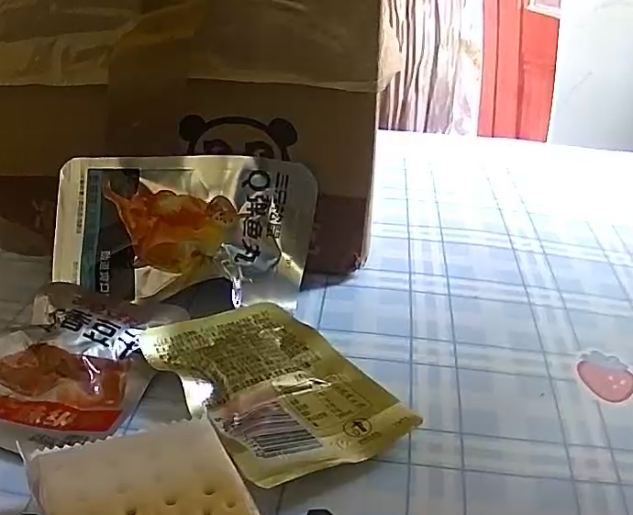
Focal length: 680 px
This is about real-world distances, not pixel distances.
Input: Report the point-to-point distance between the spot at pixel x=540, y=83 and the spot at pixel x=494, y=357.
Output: Around 576 mm
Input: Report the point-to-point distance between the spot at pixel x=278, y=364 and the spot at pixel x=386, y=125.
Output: Around 531 mm
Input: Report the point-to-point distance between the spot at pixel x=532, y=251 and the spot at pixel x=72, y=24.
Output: Around 229 mm
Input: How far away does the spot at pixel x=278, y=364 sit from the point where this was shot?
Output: Around 218 mm
